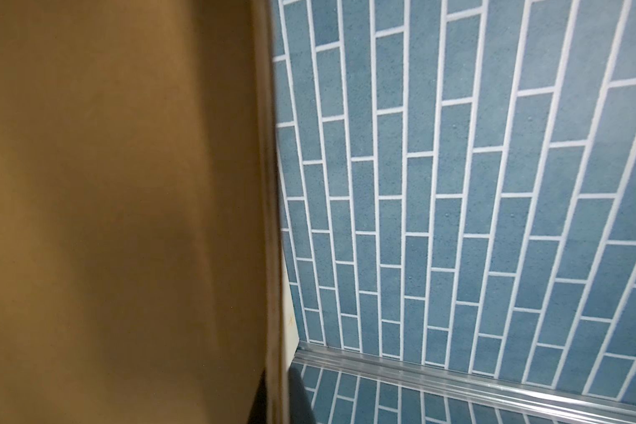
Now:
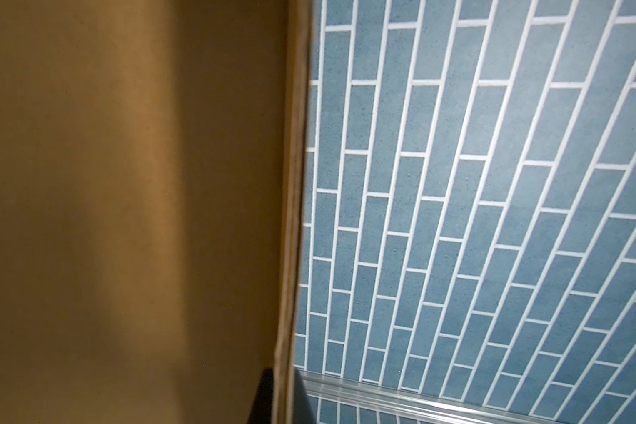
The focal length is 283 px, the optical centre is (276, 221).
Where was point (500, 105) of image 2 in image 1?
[567, 19]
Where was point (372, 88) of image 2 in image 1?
[399, 35]
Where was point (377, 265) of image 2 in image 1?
[427, 234]
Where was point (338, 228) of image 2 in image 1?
[379, 197]
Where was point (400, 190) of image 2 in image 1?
[446, 145]
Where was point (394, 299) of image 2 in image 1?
[453, 270]
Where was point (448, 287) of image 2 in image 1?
[519, 252]
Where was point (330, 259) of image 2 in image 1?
[374, 232]
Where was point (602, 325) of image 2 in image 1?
out of view
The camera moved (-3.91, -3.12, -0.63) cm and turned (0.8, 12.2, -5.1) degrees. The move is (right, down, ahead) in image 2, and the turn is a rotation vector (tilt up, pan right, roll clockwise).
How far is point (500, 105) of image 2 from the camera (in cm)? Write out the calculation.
Same point in image 1: (567, 19)
Lens distortion: small, but non-square pixels can throw off triangulation
Depth by eye ≈ 37.8 cm
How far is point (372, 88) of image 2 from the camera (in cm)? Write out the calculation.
Same point in image 1: (399, 35)
Lens distortion: small, but non-square pixels can throw off triangulation
Depth by eye ≈ 40.4 cm
